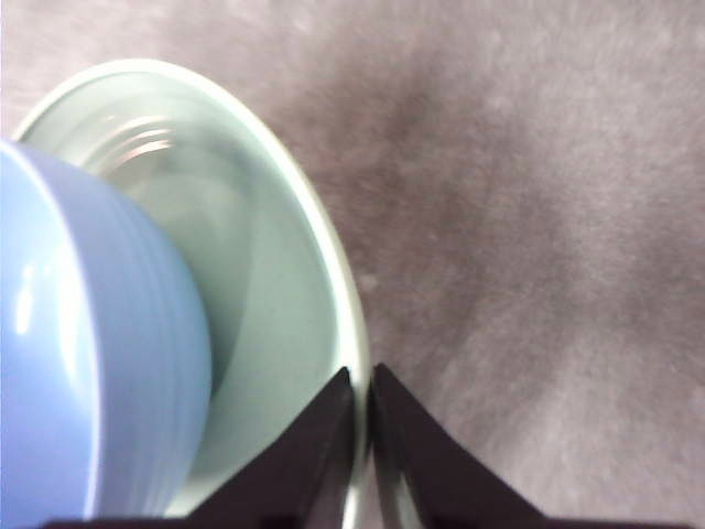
(1) Distance of the surface at (128,175) from the lens? Tell me briefly.
Solution: Its depth is about 18.6 centimetres.
(2) I want the one farther from the camera, the surface at (126,385) or the surface at (583,128). Tell me briefly.
Solution: Probably the surface at (583,128).
(3) Does the camera see the surface at (44,220) from a shorter distance than the surface at (441,460)?
Solution: No.
(4) Say the depth of the surface at (247,173). Tell me briefly.
Solution: 16.3 centimetres from the camera.
